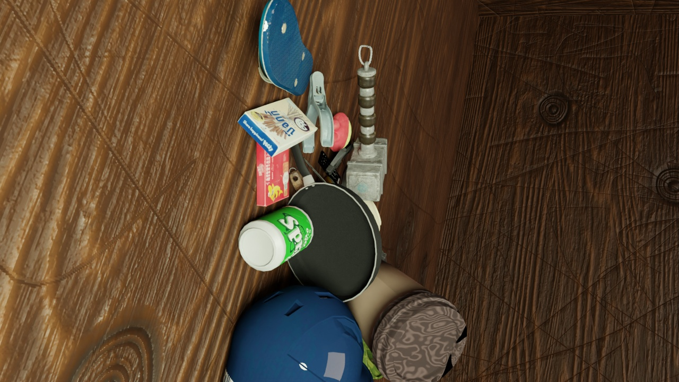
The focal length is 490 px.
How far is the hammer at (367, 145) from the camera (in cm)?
106.9
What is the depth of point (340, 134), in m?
1.103
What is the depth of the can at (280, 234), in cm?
86.0
